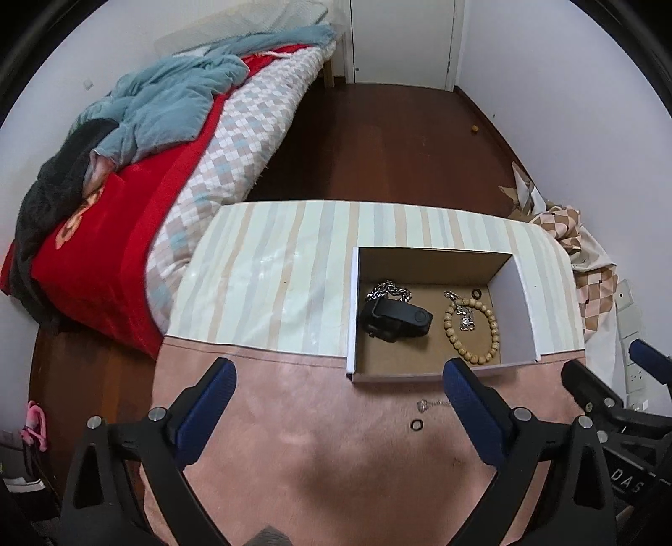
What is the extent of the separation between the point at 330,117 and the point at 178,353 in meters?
1.540

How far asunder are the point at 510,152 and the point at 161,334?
5.420 ft

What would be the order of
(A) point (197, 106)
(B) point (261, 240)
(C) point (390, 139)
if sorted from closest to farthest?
(B) point (261, 240) → (A) point (197, 106) → (C) point (390, 139)

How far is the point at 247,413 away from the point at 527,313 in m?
0.303

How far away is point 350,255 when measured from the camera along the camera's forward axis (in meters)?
0.320

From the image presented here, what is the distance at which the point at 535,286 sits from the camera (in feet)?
0.929

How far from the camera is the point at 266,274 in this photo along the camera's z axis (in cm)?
31.5

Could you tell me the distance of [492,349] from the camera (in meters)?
0.247

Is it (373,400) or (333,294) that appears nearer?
(373,400)

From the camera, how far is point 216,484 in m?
0.195

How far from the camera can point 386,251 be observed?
9.67 inches

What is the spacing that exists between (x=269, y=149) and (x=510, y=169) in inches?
50.31

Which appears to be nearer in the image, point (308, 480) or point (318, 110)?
point (308, 480)

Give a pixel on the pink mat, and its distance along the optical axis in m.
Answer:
(315, 462), 0.212 m

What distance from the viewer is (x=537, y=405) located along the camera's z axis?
0.697ft

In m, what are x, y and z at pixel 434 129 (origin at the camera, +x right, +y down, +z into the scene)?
(0.569, -0.917, 1.244)

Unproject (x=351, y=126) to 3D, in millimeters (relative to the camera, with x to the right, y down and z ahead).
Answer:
(75, -899, 1265)

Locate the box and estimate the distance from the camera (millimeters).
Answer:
(510, 308), 235 millimeters

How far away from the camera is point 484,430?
68 millimetres
